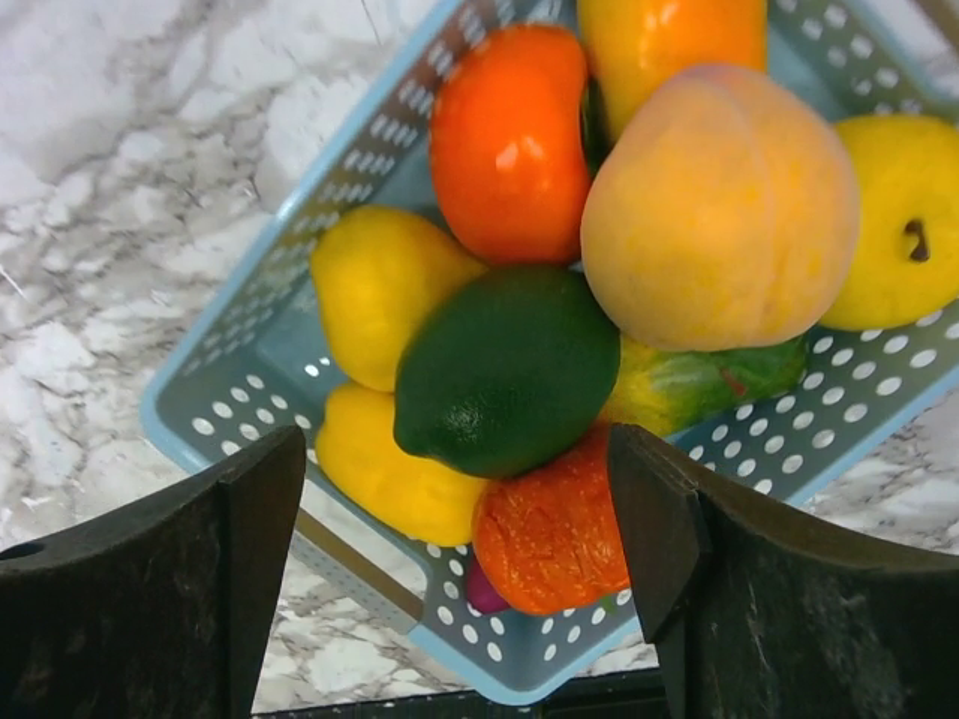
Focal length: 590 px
1. How big is the gap between the gripper tips and the orange fruit?
(A) 9.9 cm (B) 29.0 cm (C) 16.9 cm
(A)
